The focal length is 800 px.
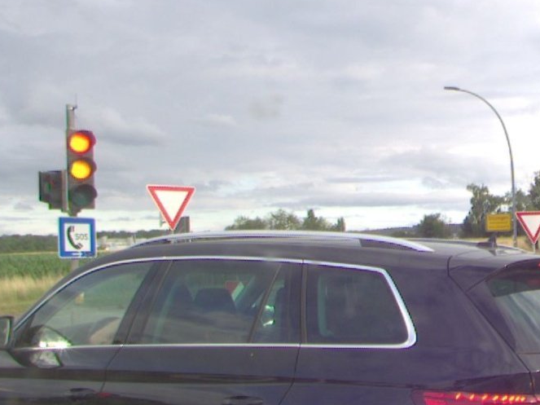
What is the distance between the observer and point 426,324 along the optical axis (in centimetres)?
275

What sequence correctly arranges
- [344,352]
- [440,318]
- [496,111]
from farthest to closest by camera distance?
[496,111]
[344,352]
[440,318]

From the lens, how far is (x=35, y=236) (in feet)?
42.3

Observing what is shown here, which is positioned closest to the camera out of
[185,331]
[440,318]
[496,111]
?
[440,318]

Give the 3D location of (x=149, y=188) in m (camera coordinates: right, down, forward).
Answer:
(-1.94, -0.20, 14.47)

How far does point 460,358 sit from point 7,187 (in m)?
19.4

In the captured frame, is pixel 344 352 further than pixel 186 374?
No

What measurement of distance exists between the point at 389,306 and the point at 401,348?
0.53 feet

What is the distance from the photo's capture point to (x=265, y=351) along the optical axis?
10.6ft

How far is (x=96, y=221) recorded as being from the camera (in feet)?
43.5

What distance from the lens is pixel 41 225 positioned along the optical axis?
1289 cm

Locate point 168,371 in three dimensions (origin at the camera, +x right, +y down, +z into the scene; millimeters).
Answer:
(-417, 698, 3552)

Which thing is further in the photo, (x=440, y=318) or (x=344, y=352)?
(x=344, y=352)

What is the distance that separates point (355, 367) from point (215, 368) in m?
0.61

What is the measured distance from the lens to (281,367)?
3.26 metres

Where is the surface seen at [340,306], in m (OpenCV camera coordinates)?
(0.30, 0.43, 3.43)

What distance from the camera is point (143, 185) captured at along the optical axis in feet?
47.2

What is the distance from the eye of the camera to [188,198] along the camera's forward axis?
48.3ft

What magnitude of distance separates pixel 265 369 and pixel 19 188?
61.3 feet

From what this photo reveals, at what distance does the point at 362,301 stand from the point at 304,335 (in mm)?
276

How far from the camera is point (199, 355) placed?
3.52 m

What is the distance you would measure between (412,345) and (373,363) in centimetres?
23

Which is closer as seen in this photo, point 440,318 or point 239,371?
point 440,318
